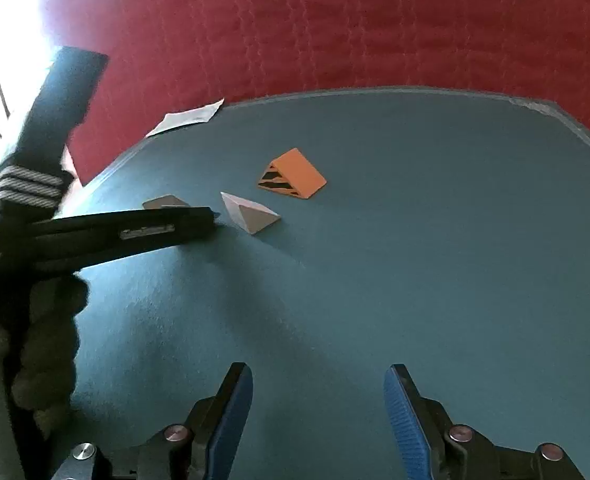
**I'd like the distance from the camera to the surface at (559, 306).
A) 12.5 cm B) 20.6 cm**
A) 12.5 cm

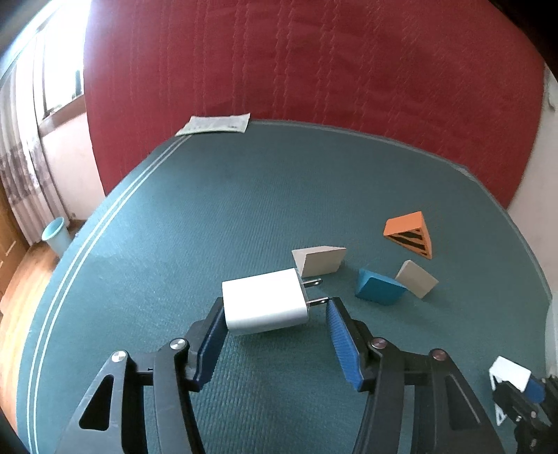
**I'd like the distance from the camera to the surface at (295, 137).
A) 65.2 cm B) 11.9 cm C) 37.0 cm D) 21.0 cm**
C) 37.0 cm

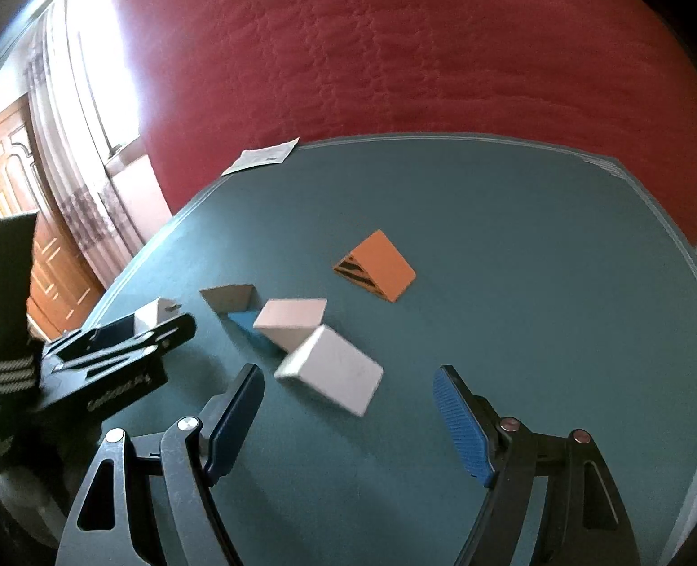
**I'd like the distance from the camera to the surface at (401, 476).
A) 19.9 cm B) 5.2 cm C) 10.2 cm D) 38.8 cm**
C) 10.2 cm

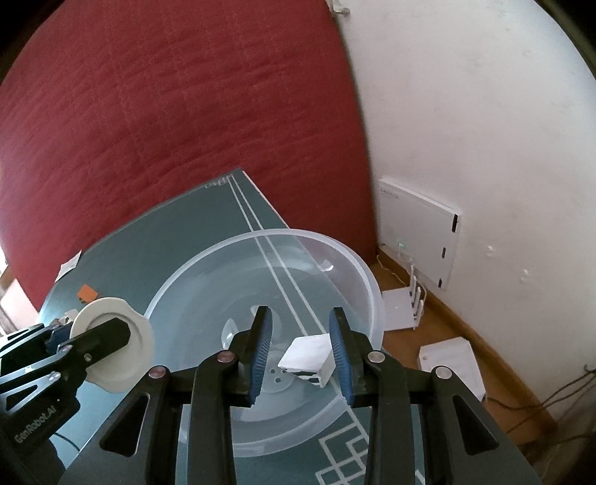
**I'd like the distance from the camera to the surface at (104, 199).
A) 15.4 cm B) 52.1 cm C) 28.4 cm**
B) 52.1 cm

